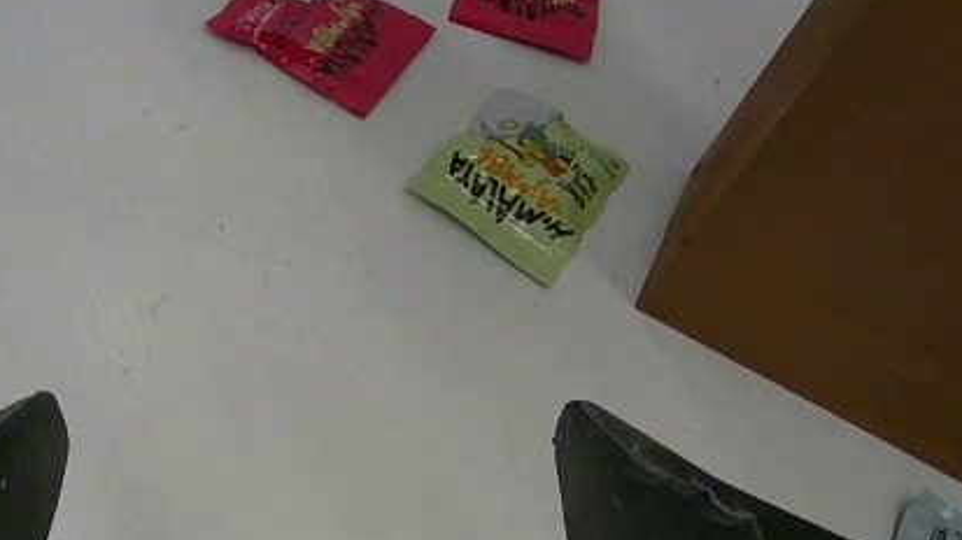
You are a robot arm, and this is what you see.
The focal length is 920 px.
Question: distance camera the green packet at (525, 180)
Answer in inches. Round it. Digits only.
Answer: 19

Question: Estimate the green packet at (525, 180)'s real width, not how big it looks in the image. Answer in inches. Round it. Digits only.
Answer: 3

Question: Estimate the distance between the camera and the red packet at (338, 40). Answer in inches. Round it. Digits only.
Answer: 20

Question: Estimate, in the real 3D scene, the distance from the green packet at (525, 180) to the red packet at (338, 40). Answer in inches. Round it. Digits only.
Answer: 5

